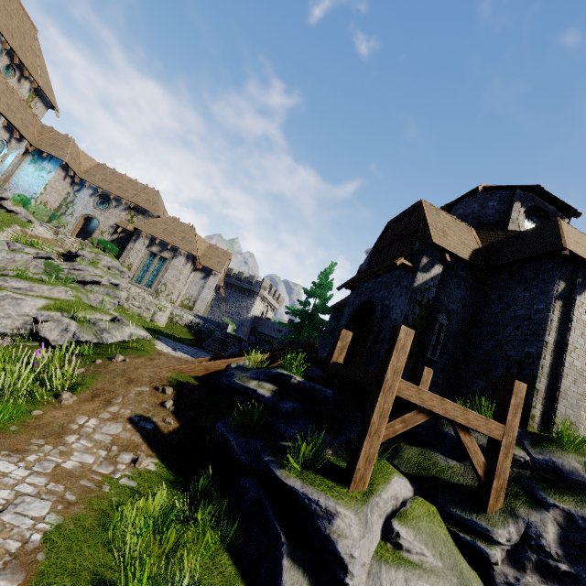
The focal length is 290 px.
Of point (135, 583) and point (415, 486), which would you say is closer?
point (135, 583)

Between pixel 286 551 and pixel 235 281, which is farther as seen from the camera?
pixel 235 281

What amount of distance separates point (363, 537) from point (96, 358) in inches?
388

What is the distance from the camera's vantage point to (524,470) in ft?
21.7

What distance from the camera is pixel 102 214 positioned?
31.5 metres

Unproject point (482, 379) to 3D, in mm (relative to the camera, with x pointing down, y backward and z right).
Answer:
(3057, -10352, 6712)

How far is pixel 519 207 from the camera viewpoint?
1455 cm

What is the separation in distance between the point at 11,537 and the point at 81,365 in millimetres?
6012

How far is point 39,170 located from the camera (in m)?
28.1

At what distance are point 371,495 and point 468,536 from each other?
2.26 metres

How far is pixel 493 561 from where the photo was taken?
5402mm

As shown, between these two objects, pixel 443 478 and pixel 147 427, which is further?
pixel 147 427

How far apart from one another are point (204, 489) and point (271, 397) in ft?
7.69

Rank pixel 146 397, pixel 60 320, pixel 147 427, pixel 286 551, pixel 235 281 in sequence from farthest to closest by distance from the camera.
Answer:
pixel 235 281, pixel 60 320, pixel 146 397, pixel 147 427, pixel 286 551

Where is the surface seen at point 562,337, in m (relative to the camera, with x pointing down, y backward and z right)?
(1.38, -9.09, 8.37)

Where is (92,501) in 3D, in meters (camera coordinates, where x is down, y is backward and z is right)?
(3.59, -5.05, -3.45)

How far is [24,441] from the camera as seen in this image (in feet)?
19.1

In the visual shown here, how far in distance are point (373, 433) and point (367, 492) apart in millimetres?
1004

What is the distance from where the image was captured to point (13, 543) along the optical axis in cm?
375

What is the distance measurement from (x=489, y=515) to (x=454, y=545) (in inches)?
37.5

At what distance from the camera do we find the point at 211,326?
1110 inches

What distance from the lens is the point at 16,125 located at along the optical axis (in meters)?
25.6

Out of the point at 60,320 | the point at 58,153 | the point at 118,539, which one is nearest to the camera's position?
the point at 118,539
